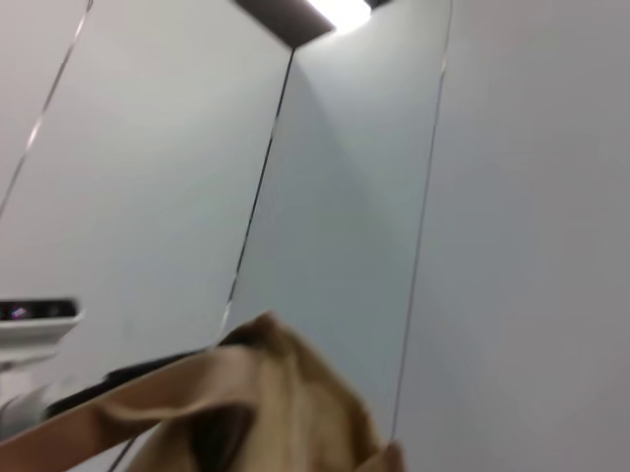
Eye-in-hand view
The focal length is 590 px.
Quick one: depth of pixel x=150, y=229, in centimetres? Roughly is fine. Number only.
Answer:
102
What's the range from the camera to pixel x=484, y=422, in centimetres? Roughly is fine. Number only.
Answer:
65
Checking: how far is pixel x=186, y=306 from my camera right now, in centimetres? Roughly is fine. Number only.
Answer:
105
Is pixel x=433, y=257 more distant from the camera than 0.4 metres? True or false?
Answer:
true
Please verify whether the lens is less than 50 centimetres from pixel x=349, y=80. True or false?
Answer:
false
